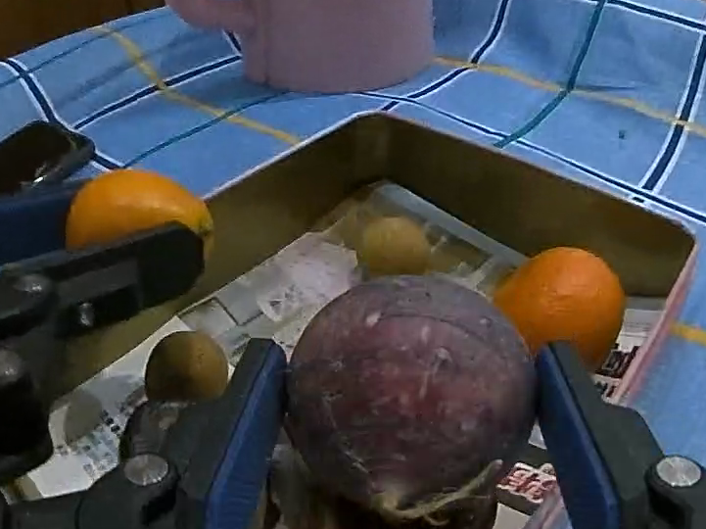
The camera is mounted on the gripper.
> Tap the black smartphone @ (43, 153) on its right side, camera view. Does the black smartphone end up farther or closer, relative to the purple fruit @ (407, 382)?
farther
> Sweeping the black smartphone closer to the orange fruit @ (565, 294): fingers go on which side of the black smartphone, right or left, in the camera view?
left
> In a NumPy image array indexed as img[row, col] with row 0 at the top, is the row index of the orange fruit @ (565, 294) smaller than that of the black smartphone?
no
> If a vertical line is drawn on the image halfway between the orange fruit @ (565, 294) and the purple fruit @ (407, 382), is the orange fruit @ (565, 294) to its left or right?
right
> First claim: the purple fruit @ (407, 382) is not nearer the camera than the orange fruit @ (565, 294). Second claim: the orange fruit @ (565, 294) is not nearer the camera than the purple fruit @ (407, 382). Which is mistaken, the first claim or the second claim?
the first claim
